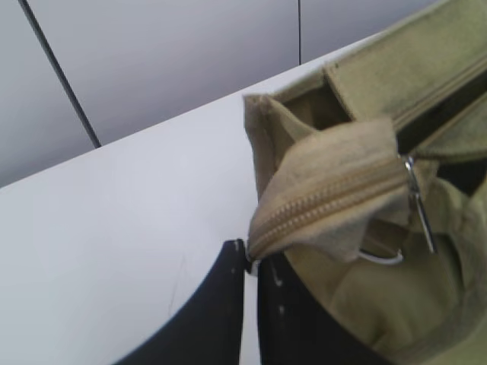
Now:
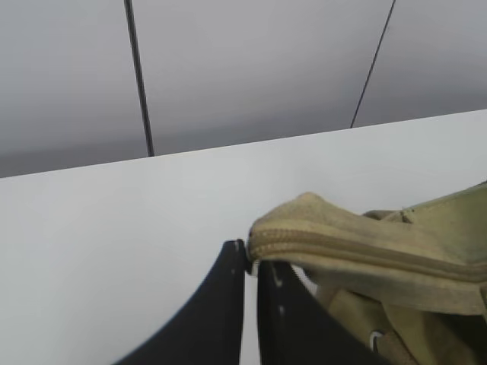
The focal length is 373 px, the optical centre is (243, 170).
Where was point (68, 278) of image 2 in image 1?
[35, 295]
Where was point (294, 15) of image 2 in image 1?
out of view
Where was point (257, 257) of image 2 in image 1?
on the gripper
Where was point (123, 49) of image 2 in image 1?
[38, 53]
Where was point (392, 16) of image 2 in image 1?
out of view
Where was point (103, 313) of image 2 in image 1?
[80, 317]
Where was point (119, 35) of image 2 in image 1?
[28, 38]
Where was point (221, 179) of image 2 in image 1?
[178, 155]
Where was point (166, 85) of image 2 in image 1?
[98, 81]
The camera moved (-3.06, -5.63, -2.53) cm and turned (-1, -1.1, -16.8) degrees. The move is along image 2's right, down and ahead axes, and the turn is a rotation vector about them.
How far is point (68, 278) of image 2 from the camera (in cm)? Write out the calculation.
Same point in image 1: (35, 295)
Lens distortion: small
With the camera's turn undone = (35, 295) rotated by (1, 1.1, 16.8) degrees = (19, 223)
Parallax in y = 223 − 278 = -55 px
Pixels from centre = 223 − 170 = 53 px
Depth = (focal length × move down − pixels from centre × move ahead) / parallax = (373 × (-5.63) − 53 × (-2.53)) / (-55) = (-2099.99 − (-134.09)) / (-55) = -1965.9 / (-55) = 35.7 cm
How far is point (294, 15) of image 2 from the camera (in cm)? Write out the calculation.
Same point in image 1: out of view, so can't triangulate
Depth by eye ≈ 49.9 cm
